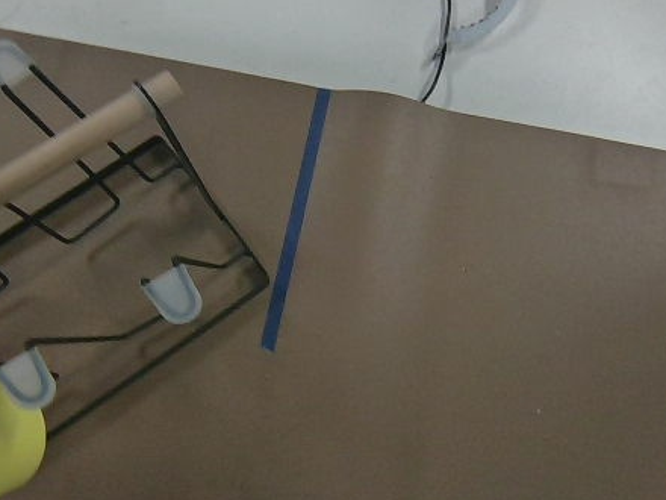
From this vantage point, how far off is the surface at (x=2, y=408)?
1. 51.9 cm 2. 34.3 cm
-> 2. 34.3 cm
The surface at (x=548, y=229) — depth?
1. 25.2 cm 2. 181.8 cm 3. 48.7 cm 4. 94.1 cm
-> 3. 48.7 cm
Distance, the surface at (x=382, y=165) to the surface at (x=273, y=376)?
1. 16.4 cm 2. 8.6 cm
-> 1. 16.4 cm
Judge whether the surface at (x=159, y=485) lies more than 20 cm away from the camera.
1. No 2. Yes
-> 2. Yes
